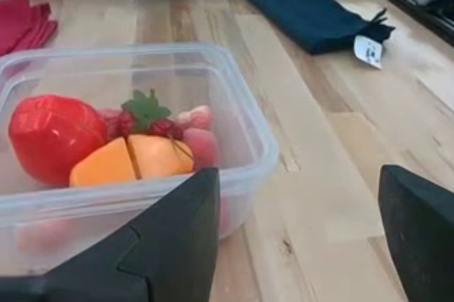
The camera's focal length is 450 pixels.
- To bring the strawberry at <164, 129> to the red tomato at <58, 131>, is the motion to the right or to the left in the image?
- Left
- In this photo, would you say the navy cloth at <298, 6> is down or up from the strawberry at <164, 129>?
- Up
- Pretend the robot grabs the navy cloth at <298, 6> and brings it to the strawberry at <164, 129>. Does the gripper carry it left or right in the frame?
- Left
- Is the 4 cm finger gap wide enough to fit the red tomato at <58, 131>? (Y/N)
- N
- What is the depth of the navy cloth at <298, 6> relative to the red tomato at <58, 131>, as seen from the camera: farther or closer?
- Farther
- In the image, is the navy cloth at <298, 6> up or down from the red tomato at <58, 131>?
- Up
